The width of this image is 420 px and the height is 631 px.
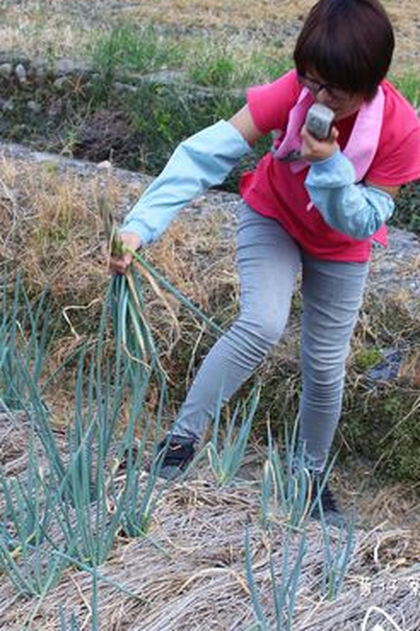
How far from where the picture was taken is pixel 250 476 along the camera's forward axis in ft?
11.4

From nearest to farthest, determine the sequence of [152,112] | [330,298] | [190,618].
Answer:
[190,618] → [330,298] → [152,112]

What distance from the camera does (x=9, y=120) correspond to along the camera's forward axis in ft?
18.8

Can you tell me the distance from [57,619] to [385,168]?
116cm

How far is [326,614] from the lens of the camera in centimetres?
228

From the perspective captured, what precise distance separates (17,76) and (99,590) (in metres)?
3.81

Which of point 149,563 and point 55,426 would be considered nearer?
point 149,563

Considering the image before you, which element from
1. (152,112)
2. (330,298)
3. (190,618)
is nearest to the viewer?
(190,618)

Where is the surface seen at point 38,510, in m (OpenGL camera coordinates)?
(-0.34, -0.39, -2.50)

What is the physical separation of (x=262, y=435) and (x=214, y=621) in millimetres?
1472

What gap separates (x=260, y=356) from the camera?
2871mm

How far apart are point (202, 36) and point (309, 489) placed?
5.01 metres

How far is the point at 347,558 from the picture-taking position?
228 centimetres

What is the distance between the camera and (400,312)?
12.5 feet

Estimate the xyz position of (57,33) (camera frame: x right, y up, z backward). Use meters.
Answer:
(-0.78, 1.44, -6.44)

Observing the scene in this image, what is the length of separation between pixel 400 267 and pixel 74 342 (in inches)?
42.4

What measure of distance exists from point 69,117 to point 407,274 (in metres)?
2.13

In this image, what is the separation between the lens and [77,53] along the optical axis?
229 inches

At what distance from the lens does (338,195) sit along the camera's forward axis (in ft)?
8.24

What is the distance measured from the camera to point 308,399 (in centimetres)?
307

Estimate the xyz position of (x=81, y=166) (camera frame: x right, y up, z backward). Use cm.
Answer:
(-51, 59, -502)

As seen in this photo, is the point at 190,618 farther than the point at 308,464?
No
